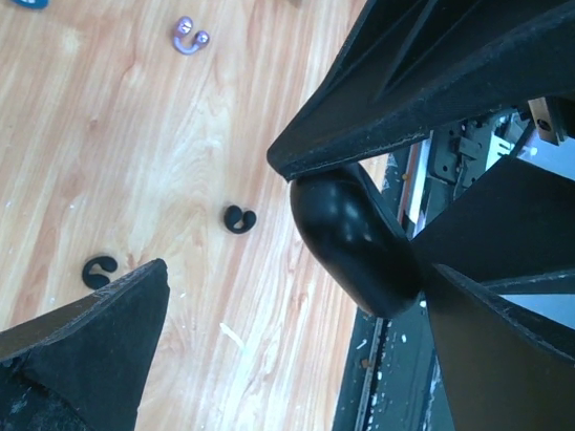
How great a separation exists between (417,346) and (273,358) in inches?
5.98

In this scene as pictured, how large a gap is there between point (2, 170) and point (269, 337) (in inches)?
9.42

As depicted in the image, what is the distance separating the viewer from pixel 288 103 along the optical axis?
41.2 centimetres

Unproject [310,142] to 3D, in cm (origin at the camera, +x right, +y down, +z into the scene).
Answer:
(0.6, -2.0, 12.4)

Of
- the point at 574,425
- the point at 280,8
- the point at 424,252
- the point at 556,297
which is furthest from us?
the point at 556,297

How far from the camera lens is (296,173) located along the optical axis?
129 millimetres

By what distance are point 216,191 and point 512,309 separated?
30.4 centimetres

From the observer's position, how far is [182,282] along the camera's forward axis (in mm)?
365

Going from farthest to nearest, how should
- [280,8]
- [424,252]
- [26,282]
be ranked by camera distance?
[280,8]
[26,282]
[424,252]

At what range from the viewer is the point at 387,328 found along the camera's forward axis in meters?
0.438

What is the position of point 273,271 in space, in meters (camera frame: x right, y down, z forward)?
(-0.012, 0.048, 0.395)

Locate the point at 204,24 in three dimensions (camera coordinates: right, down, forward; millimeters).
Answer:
(-71, -162, 387)

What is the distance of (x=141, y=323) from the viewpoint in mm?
125

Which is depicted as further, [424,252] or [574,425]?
[424,252]

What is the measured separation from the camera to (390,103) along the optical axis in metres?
0.111

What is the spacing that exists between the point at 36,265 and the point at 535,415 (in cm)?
33.3

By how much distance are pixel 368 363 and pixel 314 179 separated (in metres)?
0.351

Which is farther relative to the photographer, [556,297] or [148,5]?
[556,297]

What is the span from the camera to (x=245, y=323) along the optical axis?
1.254 ft

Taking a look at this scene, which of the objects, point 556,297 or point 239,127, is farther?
point 556,297

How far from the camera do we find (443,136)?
0.470 metres

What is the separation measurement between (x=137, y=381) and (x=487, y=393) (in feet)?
0.291

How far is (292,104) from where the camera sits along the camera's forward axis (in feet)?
1.358
